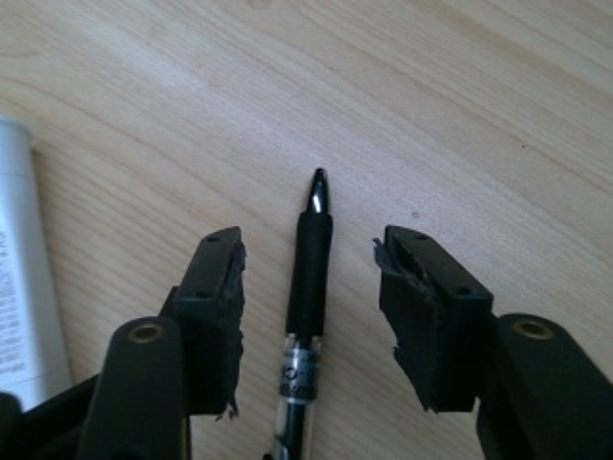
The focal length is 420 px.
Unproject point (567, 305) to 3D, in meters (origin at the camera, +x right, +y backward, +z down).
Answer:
(0.089, -0.148, 0.026)

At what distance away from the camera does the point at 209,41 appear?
153 mm

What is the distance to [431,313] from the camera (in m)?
0.075

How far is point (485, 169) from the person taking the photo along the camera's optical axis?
15.4 cm

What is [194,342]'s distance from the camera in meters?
0.071

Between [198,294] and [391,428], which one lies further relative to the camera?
[391,428]

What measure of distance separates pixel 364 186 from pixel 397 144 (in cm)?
2.0

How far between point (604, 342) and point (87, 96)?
0.198m

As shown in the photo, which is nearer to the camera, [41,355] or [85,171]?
[41,355]

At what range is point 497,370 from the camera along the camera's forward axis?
6.8cm

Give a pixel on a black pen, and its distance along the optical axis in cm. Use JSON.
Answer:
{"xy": [307, 278], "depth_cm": 13.0}

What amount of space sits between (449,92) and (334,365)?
0.107m

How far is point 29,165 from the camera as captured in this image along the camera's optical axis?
124mm

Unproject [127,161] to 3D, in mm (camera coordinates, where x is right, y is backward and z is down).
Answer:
(-62, -140, -24)

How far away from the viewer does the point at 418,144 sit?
6.05 inches

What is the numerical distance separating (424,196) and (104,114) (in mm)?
117

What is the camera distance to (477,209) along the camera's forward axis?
0.495ft

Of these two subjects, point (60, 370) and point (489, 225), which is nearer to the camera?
point (60, 370)
